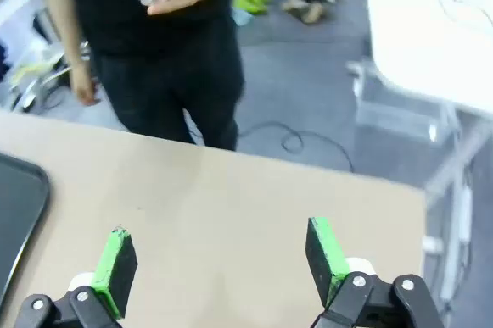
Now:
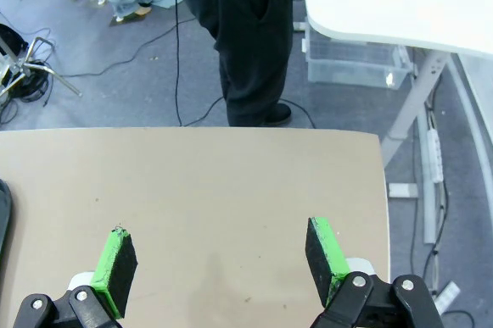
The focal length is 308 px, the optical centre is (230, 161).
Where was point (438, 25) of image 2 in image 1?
[491, 90]
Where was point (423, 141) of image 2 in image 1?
[456, 199]
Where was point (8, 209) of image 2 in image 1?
[44, 199]
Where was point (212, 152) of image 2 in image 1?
[260, 184]
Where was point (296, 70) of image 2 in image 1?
[344, 111]
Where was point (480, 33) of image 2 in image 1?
out of view
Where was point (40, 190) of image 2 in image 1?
[80, 187]
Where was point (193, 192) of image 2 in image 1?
[234, 221]
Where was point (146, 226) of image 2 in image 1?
[182, 245]
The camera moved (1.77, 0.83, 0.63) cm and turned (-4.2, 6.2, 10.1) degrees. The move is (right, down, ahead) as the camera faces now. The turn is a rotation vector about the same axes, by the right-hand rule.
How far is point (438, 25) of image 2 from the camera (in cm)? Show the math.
Same point in image 1: (491, 90)
Lens distortion: too large to triangulate
Depth ≈ 39.4 cm
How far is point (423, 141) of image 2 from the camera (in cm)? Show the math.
Same point in image 1: (456, 199)
Lens distortion: too large to triangulate
Depth ≈ 121.9 cm
